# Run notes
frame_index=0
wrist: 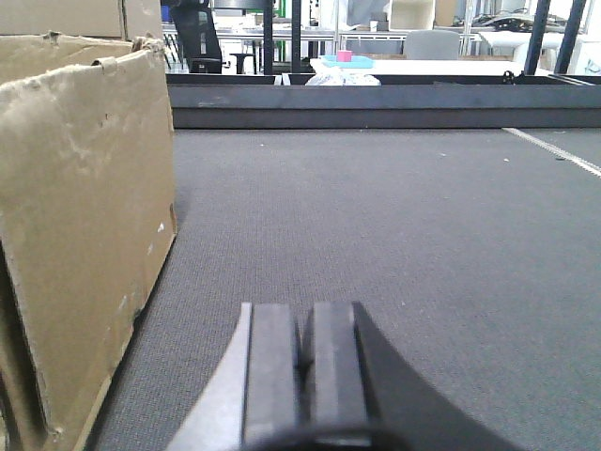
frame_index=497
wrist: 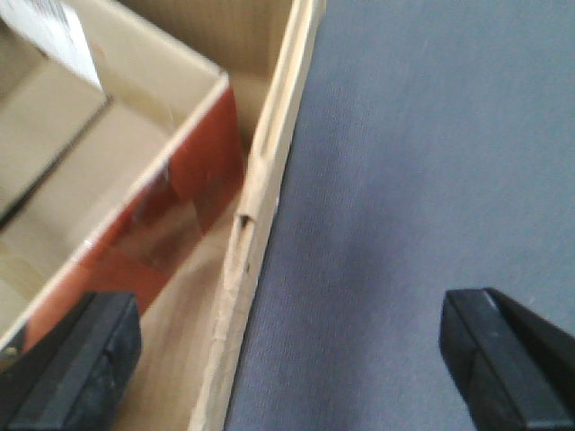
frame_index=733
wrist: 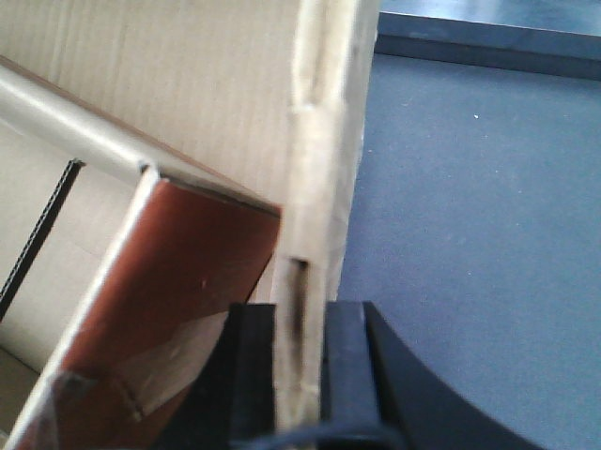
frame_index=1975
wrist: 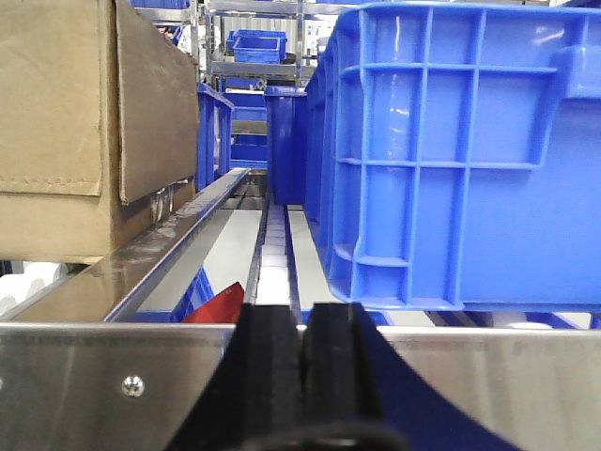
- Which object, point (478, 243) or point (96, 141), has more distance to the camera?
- point (96, 141)
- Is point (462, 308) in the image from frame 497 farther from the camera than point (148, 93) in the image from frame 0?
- nope
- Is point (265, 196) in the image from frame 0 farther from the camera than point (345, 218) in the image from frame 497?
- yep
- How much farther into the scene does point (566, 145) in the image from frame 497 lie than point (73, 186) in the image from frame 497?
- approximately 66 millimeters
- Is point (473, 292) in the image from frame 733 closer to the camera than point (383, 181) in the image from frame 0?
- yep
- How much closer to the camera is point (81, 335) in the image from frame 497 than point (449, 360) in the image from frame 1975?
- 119 millimeters
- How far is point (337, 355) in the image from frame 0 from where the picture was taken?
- approximately 90 millimeters
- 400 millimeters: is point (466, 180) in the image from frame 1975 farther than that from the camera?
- nope
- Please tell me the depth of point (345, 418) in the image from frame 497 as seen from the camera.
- approximately 315 millimeters
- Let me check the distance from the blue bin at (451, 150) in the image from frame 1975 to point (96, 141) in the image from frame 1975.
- approximately 232 millimeters
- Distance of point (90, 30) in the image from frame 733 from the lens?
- approximately 280 millimeters
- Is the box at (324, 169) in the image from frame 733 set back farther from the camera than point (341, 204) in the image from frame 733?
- nope
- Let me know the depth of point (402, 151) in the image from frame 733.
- approximately 697 millimeters
